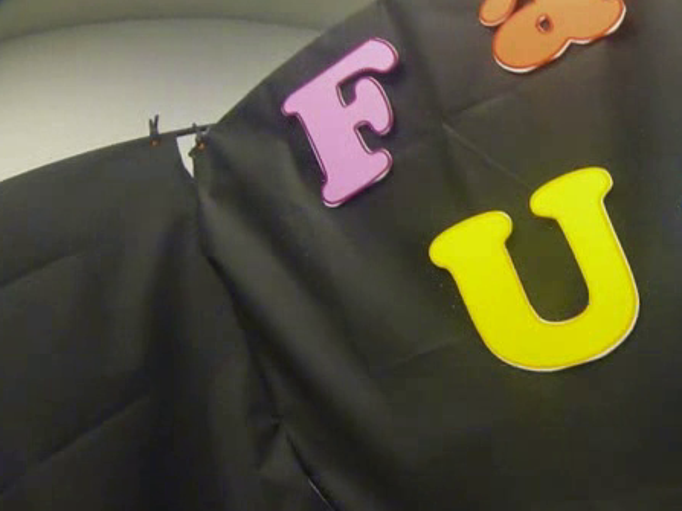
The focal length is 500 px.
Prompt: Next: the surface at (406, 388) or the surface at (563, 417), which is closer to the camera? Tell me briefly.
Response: The surface at (563, 417).

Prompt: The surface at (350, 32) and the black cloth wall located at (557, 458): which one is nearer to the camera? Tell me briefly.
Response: The black cloth wall located at (557, 458), it seems.

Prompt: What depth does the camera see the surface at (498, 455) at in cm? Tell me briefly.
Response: 70.7 centimetres from the camera.

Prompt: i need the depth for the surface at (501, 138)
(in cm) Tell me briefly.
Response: Close to 73.4 centimetres.

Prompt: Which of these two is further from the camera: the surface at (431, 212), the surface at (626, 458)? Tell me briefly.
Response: The farther one is the surface at (431, 212).

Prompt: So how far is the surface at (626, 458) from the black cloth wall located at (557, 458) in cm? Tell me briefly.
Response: Approximately 11.2 centimetres.

